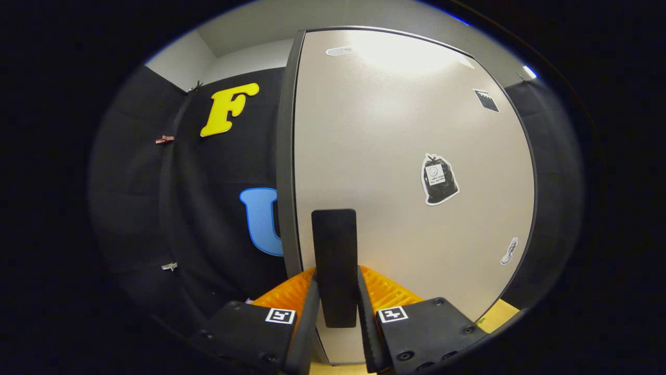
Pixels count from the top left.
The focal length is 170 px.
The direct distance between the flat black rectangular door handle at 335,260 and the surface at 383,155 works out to 113 mm.
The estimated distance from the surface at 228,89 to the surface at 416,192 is 1018 mm.
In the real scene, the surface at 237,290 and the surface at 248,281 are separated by 109 mm, point to point.
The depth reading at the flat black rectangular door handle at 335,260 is 113 mm.
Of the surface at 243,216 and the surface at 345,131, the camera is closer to the surface at 345,131.
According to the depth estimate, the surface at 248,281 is 583 mm from the camera.
